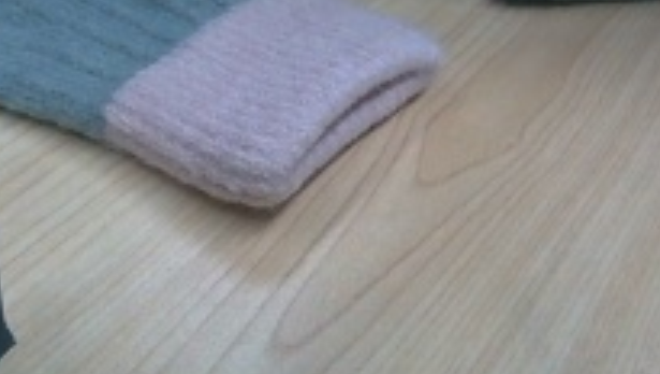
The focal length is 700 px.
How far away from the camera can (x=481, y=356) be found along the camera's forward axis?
143 millimetres

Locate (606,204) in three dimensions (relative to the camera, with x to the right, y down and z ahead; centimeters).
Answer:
(6.7, 0.4, 17.7)

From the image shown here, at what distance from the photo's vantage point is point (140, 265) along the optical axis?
15.0cm

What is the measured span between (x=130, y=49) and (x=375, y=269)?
0.091 meters

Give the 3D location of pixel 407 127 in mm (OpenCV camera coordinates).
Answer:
(20, -16, 190)

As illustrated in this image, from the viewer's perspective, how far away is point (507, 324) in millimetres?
149

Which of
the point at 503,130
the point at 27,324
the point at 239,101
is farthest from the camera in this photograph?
the point at 503,130

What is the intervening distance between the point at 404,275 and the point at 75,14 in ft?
0.402

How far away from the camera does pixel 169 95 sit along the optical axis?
17.0cm

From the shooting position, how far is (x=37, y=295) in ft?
0.467

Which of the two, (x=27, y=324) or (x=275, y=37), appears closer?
(x=27, y=324)

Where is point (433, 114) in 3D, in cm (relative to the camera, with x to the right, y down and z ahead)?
(2.8, -2.0, 19.5)

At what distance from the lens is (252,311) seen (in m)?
0.145

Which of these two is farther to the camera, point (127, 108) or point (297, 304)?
point (127, 108)

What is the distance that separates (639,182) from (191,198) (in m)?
0.113

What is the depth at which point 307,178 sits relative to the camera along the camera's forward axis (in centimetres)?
17.3

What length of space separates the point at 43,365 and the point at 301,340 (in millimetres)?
51

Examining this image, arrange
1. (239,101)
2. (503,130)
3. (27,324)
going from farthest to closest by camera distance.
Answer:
(503,130)
(239,101)
(27,324)

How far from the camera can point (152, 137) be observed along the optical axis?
0.166 m

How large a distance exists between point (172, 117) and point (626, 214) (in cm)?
11.2

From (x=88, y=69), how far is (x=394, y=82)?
81 millimetres

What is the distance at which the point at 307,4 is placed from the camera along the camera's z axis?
0.198m

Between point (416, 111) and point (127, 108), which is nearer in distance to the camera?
point (127, 108)
